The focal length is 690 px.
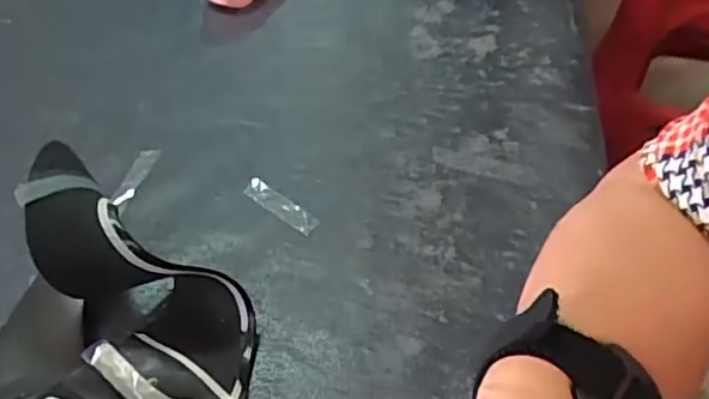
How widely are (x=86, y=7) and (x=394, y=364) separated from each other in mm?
400

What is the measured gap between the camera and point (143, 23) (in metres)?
0.569

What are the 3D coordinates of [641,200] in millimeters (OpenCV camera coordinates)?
(115, 1, 297)

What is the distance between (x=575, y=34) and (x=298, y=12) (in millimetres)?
220

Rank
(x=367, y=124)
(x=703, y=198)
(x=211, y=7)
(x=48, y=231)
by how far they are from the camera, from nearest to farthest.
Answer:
(x=703, y=198)
(x=48, y=231)
(x=367, y=124)
(x=211, y=7)

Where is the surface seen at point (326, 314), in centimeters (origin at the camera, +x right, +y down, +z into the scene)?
(-1.7, 6.9, 41.3)

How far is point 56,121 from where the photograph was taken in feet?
1.655

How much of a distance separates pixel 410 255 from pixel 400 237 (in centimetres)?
1.5

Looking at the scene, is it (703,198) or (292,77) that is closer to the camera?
(703,198)

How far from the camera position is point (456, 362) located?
0.393 metres

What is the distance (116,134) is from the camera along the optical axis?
49.8 cm

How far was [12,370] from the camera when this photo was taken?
37.9cm

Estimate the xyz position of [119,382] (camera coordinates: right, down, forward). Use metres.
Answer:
(-0.126, 0.098, 0.357)

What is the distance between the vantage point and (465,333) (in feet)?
1.327

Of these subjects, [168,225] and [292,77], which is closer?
[168,225]

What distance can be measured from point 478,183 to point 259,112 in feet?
0.559

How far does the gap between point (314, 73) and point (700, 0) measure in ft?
2.527

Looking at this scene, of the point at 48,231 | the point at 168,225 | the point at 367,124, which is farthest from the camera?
the point at 367,124

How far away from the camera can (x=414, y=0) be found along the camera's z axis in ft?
1.937

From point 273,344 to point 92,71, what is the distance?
270 mm

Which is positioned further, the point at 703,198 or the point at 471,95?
the point at 471,95

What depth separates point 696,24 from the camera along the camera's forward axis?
110.4 cm

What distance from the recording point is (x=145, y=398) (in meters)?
0.356
